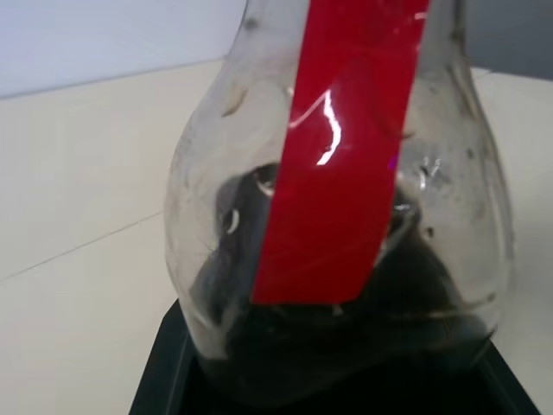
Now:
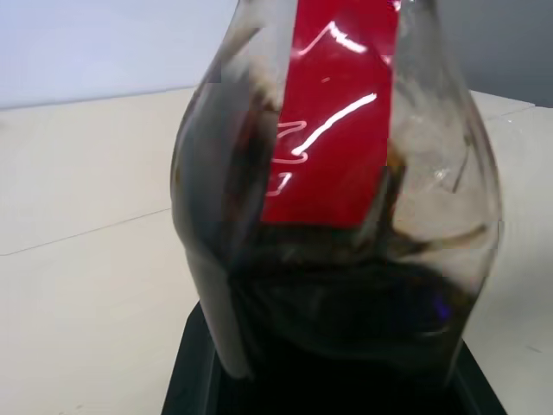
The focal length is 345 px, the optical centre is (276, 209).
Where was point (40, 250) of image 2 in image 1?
out of view
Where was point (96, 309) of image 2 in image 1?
out of view
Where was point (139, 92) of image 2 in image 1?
[48, 90]
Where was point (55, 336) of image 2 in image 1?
out of view
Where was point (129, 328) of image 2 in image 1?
out of view
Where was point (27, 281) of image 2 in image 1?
out of view
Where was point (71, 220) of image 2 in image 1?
out of view
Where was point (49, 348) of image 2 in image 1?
out of view
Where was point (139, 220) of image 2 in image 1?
[33, 274]
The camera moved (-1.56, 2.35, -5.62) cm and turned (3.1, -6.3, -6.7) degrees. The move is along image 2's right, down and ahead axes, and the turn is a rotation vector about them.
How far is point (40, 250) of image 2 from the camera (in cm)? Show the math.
Match in image 1: out of view, so can't triangulate
Depth by eye ≈ 23.0 cm
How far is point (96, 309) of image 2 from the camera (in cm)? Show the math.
Match in image 1: out of view, so can't triangulate
Depth by eye ≈ 18.9 cm
